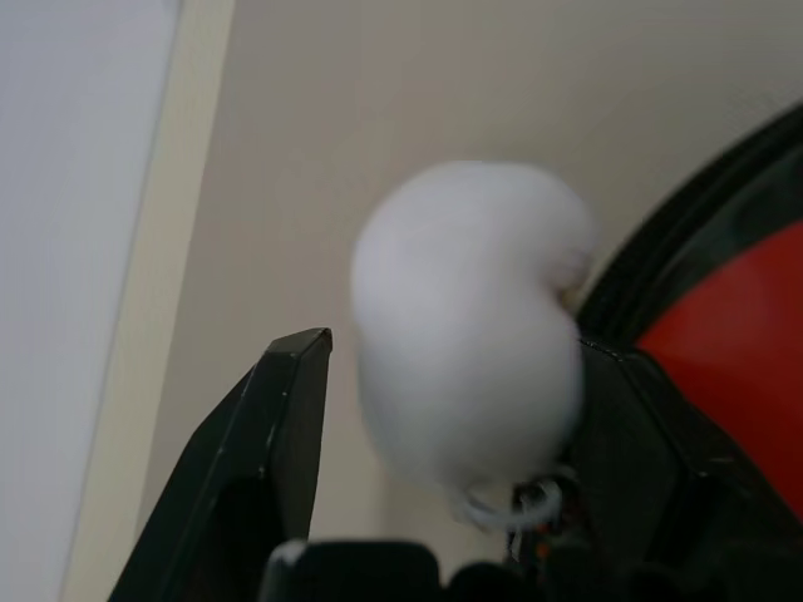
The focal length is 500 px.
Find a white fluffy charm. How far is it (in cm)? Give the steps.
Position in the image: (467, 262)
Opposite edges: (360, 333), (578, 352)
Span in the image = √((578 − 360)² + (352 − 333)²) = 219 px
Physical span ≈ 3.7 cm
Depth = focal length × physical span / span in the image = 500 × 3.7 / 219 = 8.4 cm
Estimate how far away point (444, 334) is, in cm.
7.8
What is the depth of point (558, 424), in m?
0.081
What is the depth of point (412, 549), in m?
0.058
